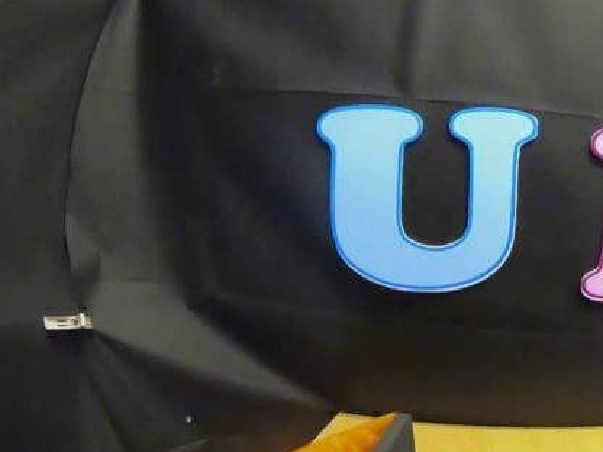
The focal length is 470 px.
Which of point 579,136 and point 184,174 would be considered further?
point 184,174

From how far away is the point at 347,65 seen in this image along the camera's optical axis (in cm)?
67.5

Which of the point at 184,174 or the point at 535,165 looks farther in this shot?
the point at 184,174

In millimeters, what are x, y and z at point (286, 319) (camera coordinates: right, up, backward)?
(-36, -185, -831)

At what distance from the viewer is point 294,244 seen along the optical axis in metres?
0.775

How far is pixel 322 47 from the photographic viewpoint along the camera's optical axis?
691 millimetres

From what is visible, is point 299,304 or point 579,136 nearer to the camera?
point 579,136

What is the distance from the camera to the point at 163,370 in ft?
2.720

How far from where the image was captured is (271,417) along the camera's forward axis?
34.07 inches

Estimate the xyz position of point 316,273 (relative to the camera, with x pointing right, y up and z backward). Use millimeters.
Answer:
(24, -87, -777)

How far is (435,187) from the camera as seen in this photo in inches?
25.59

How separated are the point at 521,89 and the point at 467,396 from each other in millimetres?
620

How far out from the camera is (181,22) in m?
0.811

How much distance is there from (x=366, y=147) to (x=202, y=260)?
0.392 metres

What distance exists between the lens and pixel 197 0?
79.8cm

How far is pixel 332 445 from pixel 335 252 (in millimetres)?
615

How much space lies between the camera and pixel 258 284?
0.829 metres

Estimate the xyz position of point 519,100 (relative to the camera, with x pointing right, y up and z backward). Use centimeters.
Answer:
(29.5, 20.5, -57.7)

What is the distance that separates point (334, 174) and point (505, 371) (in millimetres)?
482

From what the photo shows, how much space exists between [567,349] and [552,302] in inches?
4.70

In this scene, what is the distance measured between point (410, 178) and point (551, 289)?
0.297 meters
